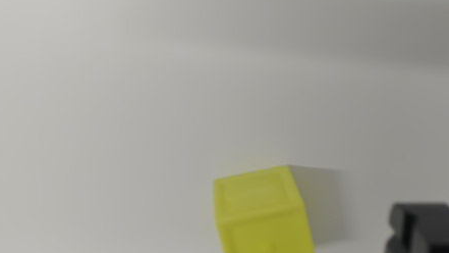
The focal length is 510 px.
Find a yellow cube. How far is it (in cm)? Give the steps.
Pixel: (260, 215)
Opposite edges: (221, 240), (307, 220)
Size in pixels = sqrt((307 - 221)**2 + (240 - 220)**2) = 88 px
Real size ~ 5.2 cm
Depth = focal length * real size / size in pixels = 510 * 5.2 / 88 = 30.1 cm
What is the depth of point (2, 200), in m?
0.366
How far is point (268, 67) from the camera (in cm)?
34.1
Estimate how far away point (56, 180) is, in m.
0.362
